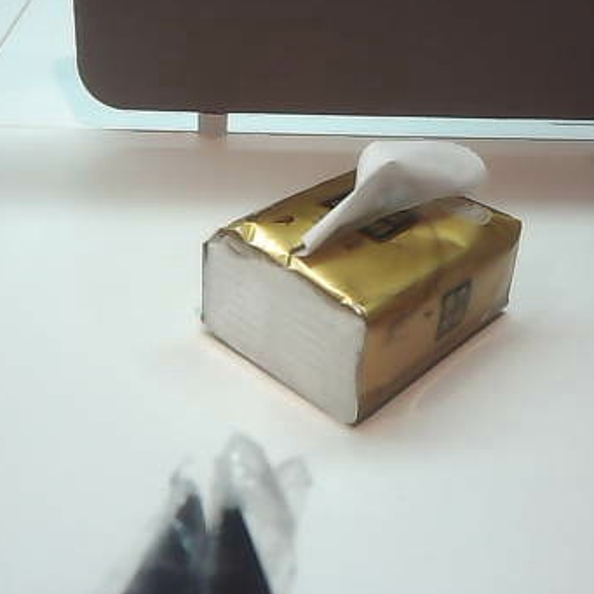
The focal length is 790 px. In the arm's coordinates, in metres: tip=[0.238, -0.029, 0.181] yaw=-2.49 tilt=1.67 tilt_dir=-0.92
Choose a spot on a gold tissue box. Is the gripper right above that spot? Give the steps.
Gold tissue box: pixel (345, 321)
Spot straight below the gripper: below the image
Offset right in the image: about 0.037 m
Offset up in the image: about 0.211 m
Image right, in the arm's axes = (cos(yaw), sin(yaw)) = (cos(-2.49), sin(-2.49)) = (-0.795, -0.606)
Image up, in the arm's axes = (-sin(yaw), cos(yaw)) = (0.606, -0.795)
Move = offset right * image right + offset up * image up = 0.037 * (-0.795, -0.606) + 0.211 * (0.606, -0.795) = (0.098, -0.190) m
New position = tip + move = (0.238, -0.029) + (0.098, -0.190) = (0.336, -0.219) m
Distance to move = sqrt(0.098^2 + (-0.190)^2) = 0.214 m
Lined up (within 0.02 m)? 0.214 >= 0.02, so no
